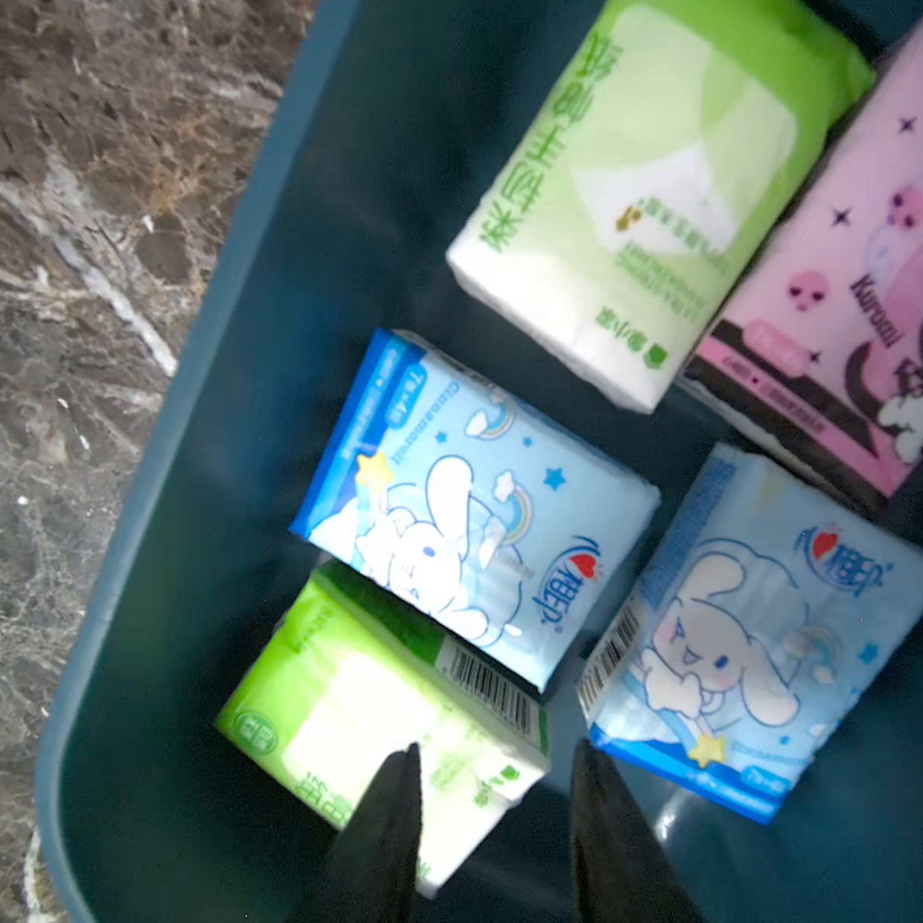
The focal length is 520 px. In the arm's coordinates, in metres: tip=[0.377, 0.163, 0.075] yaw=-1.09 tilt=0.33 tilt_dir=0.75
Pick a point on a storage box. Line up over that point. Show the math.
Storage box: pixel (301, 239)
Spot straight below the gripper: (503, 681)
Offset right in the image ≈ -0.031 m
Offset up in the image ≈ 0.087 m
Image right, in the arm's axes = (cos(yaw), sin(yaw)) = (cos(-1.09), sin(-1.09)) = (0.462, -0.887)
Image up, in the arm's axes = (-sin(yaw), cos(yaw)) = (0.887, 0.462)
Move = offset right * image right + offset up * image up = -0.031 * (0.462, -0.887) + 0.087 * (0.887, 0.462) = (0.063, 0.068) m
Target = tip + move = (0.377, 0.163) + (0.063, 0.068) = (0.440, 0.231) m
Distance to move = sqrt(0.063^2 + 0.068^2) = 0.093 m
Already lined up (within 0.02 m)? 0.093 >= 0.02, so no
